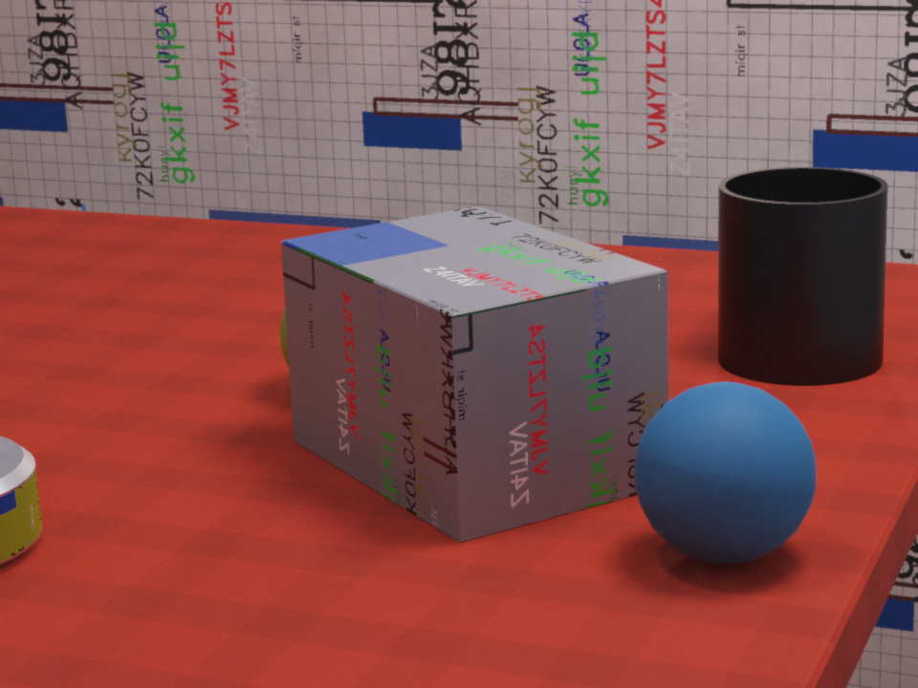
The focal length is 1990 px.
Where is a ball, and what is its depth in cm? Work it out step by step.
Position in the image: (725, 472)
Endpoints: (634, 473), (816, 473)
Apparent size = 816 - 634 = 182 px
Real size ≈ 6.5 cm
Depth = focal length · real size / apparent size = 1990 · 6.5 / 182 = 71.1 cm
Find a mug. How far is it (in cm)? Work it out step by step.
Position in the image: (801, 275)
Endpoints: (718, 276), (885, 276)
Apparent size = 885 - 718 = 167 px
Real size ≈ 7.7 cm
Depth = focal length · real size / apparent size = 1990 · 7.7 / 167 = 91.8 cm
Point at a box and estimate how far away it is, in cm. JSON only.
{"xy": [474, 365], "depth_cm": 74.7}
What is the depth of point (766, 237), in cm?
91.4
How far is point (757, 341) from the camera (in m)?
0.931
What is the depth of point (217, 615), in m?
0.709
